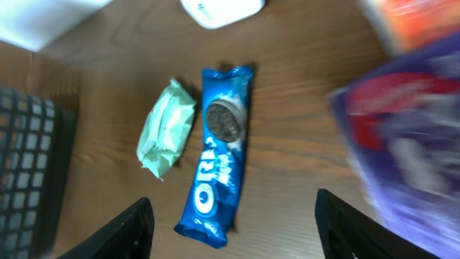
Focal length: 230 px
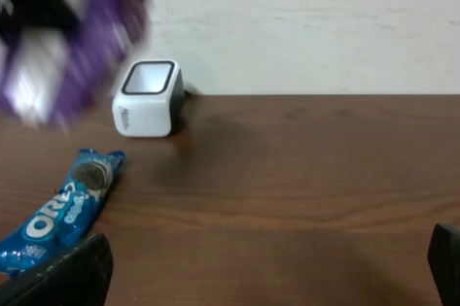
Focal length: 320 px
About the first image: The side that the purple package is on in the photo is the right.
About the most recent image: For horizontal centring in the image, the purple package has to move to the right.
